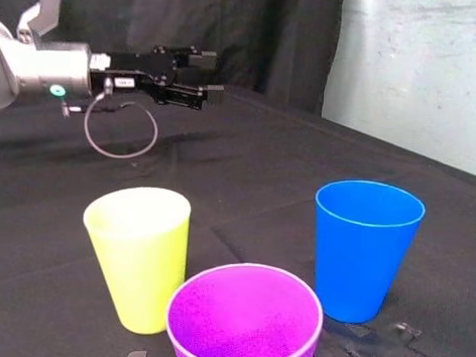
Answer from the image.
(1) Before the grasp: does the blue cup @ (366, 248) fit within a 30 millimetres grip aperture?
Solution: No.
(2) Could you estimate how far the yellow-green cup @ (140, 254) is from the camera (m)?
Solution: 0.217 metres.
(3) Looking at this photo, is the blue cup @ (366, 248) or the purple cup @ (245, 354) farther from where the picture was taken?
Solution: The blue cup.
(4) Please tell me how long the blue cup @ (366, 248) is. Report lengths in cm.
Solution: 9.4 centimetres.
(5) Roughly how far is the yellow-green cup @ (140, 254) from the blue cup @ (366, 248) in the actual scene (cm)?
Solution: 12.8 centimetres.
